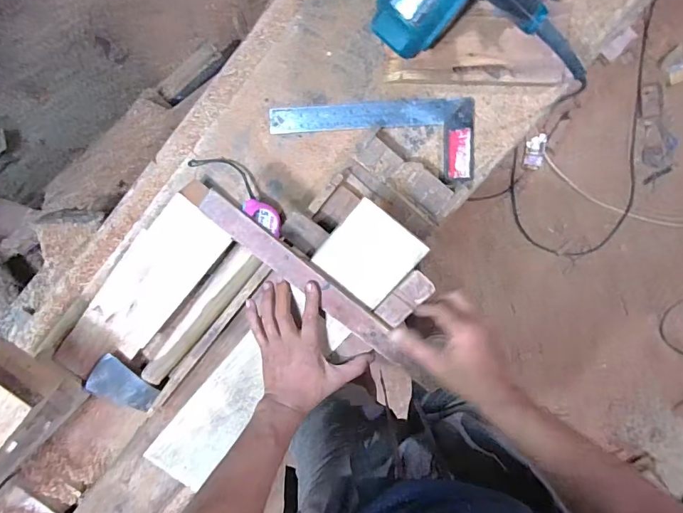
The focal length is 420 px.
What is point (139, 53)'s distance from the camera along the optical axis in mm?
1478

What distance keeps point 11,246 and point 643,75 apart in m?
1.853

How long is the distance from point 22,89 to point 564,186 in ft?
6.009

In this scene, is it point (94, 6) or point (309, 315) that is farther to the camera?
point (94, 6)

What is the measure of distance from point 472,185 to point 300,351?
363mm

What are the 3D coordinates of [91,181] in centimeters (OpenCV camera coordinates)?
(-65.6, -19.6, 107.6)

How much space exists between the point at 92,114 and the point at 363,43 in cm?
130.3

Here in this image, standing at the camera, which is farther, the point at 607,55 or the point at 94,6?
the point at 94,6

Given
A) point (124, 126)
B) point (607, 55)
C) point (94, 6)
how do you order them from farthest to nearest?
point (94, 6), point (607, 55), point (124, 126)

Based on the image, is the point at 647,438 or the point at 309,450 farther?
the point at 647,438

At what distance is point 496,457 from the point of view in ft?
1.769

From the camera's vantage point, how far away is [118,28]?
1.444 metres

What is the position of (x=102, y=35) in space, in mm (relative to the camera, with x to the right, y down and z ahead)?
(-841, -776, 1436)

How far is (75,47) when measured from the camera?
1.424m

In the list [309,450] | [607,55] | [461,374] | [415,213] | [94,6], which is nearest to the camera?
[461,374]

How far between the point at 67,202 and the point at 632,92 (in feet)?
5.447

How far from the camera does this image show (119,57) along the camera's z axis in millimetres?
1467

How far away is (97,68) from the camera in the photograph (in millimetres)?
1457

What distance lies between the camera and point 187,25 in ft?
4.832

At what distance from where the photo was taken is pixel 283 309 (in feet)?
1.770

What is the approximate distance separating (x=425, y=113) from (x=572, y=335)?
1.071 meters

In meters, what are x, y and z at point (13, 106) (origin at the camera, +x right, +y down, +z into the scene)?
(-1.141, -0.523, 1.420)

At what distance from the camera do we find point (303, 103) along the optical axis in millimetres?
634
